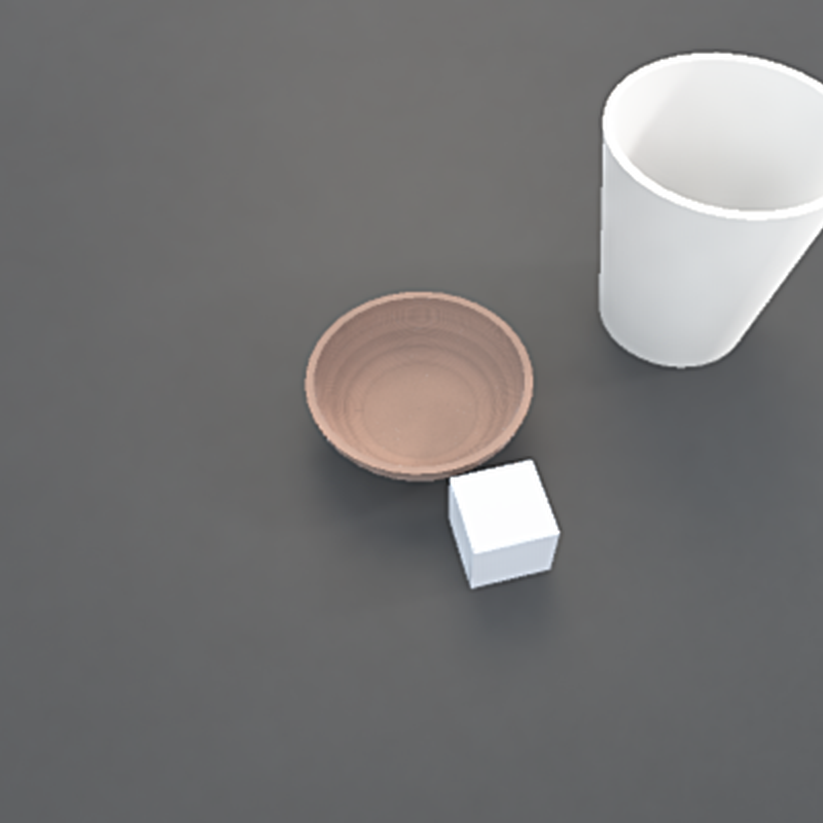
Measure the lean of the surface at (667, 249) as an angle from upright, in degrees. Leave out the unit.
8

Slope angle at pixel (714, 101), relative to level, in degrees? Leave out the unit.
82

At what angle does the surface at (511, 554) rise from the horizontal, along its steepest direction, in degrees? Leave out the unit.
89

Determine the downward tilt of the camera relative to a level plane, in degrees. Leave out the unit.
55

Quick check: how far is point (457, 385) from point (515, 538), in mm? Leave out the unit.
87

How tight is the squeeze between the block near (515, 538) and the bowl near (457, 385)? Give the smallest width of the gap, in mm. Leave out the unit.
5

